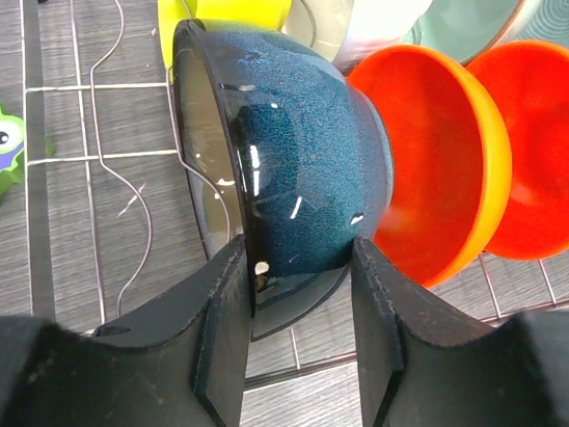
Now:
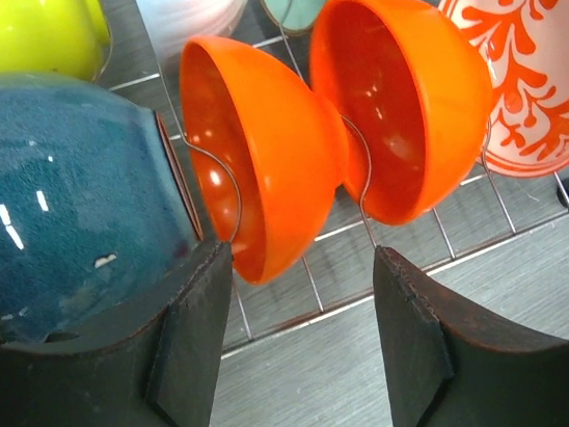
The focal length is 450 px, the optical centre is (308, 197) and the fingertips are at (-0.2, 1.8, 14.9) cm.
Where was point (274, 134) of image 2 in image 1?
[496, 140]
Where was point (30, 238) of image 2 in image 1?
[317, 182]
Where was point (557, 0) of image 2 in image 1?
out of view
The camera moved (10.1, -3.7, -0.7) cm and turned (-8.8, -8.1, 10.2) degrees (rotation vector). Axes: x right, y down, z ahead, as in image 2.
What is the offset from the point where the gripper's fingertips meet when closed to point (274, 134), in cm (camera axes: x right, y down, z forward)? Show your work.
Match in image 1: (496, 140)
Lens distortion: small
Corrected for the turn = (496, 140) rotated by (8.8, 8.1, -10.2) degrees = (564, 18)
Disparity in x = 564 - 274 = 290 px
Pixels from centre = 564 - 308 = 256 px
Depth = (focal length * move right - pixels from centre * move ahead) / disparity = (450 * 10.1 - 256 * (-0.7)) / 290 = (4545 - (-179.2)) / 290 = 4724.2 / 290 = 16.3 cm
Right of the camera = (x - centre x) * depth / focal length = (274 - 308) * 16.3 / 450 = -1.2 cm
Down from the camera = (y - centre y) * depth / focal length = (134 - 197) * 16.3 / 450 = -2.3 cm
From the fingertips = (right, down, depth) - fingertips = (-1.2, -2.3, 16.3) - (-0.2, 1.8, 14.9) = (-1.0, -4.1, 1.4) cm
Would closing now pinch that exact spot? no
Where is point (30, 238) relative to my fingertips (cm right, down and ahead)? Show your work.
Match in image 1: (317, 182)
Lens distortion: small
Corrected for the turn = (317, 182) rotated by (8.8, 8.1, -10.2) degrees = (373, 104)
Disparity in x = 373 - 30 = 343 px
Pixels from centre = 373 - 308 = 65 px
Depth = (focal length * move right - pixels from centre * move ahead) / disparity = (450 * 10.1 - 65 * (-0.7)) / 343 = (4545 - (-45.5)) / 343 = 4590.5 / 343 = 13.4 cm
Right of the camera = (x - centre x) * depth / focal length = (30 - 308) * 13.4 / 450 = -8.3 cm
Down from the camera = (y - centre y) * depth / focal length = (238 - 197) * 13.4 / 450 = 1.2 cm
From the fingertips = (right, down, depth) - fingertips = (-8.3, 1.2, 13.4) - (-0.2, 1.8, 14.9) = (-8.1, -0.6, -1.5) cm
Would closing now pinch that exact spot? no
